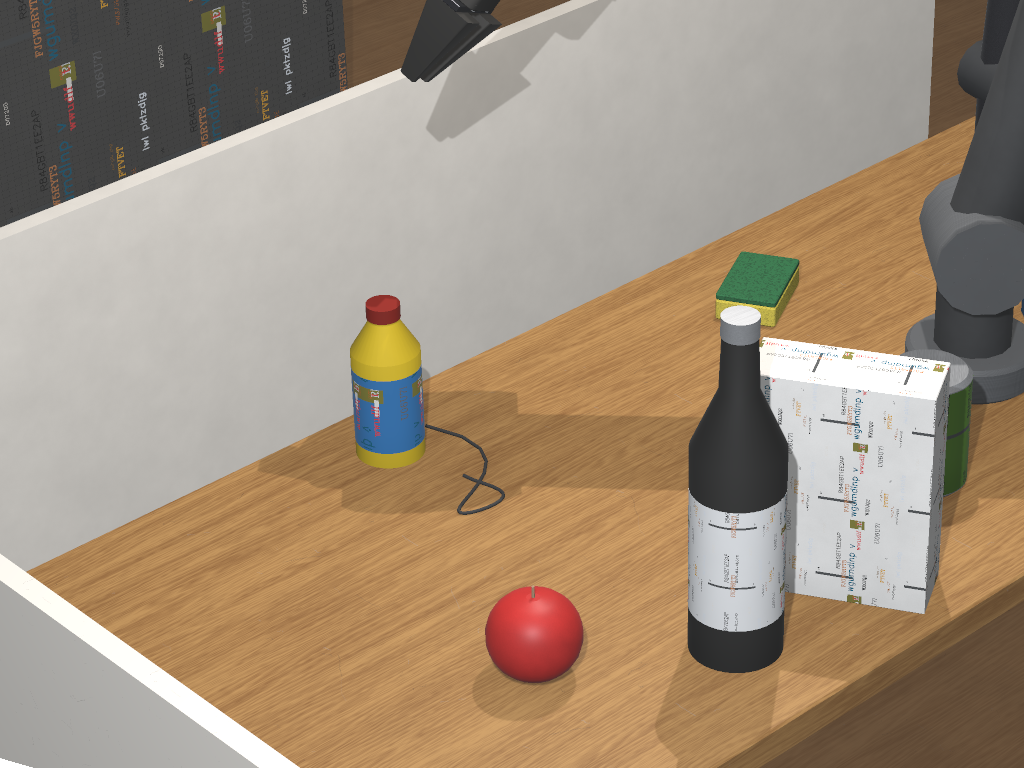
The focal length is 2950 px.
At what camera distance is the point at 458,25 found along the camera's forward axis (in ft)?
8.103

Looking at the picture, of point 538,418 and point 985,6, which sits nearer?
point 538,418

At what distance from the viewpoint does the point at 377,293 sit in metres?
3.033

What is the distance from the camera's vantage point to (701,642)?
2.312 m

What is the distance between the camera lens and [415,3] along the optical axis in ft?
17.499

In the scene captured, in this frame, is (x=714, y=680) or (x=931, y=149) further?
(x=931, y=149)

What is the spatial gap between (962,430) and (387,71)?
2727mm

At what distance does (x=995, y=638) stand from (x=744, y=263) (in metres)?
0.980

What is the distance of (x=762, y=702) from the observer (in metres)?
2.279

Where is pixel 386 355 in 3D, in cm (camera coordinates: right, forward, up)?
(-10.8, 252.8, 2.4)

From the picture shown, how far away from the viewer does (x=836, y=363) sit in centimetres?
231.8

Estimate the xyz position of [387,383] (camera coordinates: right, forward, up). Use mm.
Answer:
(-107, 2537, 0)

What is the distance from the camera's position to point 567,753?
2.231 metres

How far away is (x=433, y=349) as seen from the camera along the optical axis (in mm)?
3123

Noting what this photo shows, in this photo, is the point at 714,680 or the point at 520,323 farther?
the point at 520,323

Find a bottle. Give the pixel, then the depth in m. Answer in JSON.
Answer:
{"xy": [387, 388], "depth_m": 2.539}

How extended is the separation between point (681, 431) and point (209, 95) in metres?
1.980

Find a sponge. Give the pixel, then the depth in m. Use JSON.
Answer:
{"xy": [759, 285], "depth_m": 2.788}

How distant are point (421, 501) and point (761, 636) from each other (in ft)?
1.222
